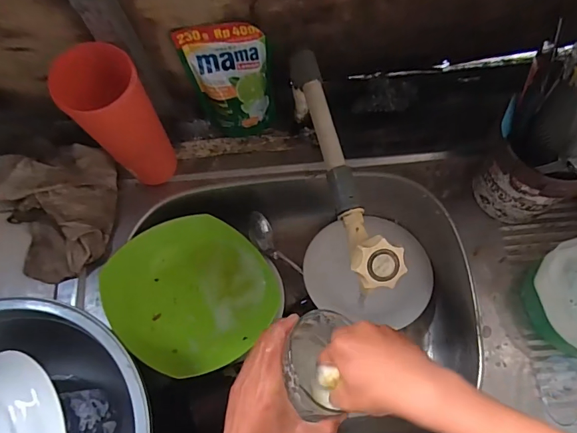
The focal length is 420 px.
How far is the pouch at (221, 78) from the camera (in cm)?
55.1
